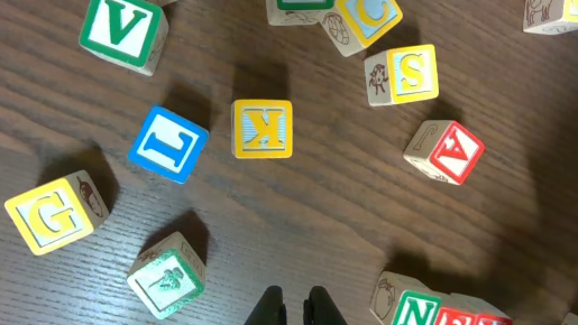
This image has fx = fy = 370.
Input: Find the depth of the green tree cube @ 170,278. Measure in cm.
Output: 18.7 cm
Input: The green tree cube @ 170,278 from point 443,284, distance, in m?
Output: 0.191 m
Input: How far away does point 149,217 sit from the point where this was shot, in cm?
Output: 21.1 cm
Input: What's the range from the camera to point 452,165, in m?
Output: 0.216 m
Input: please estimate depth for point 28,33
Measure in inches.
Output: 7.4 in
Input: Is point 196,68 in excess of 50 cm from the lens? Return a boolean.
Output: false
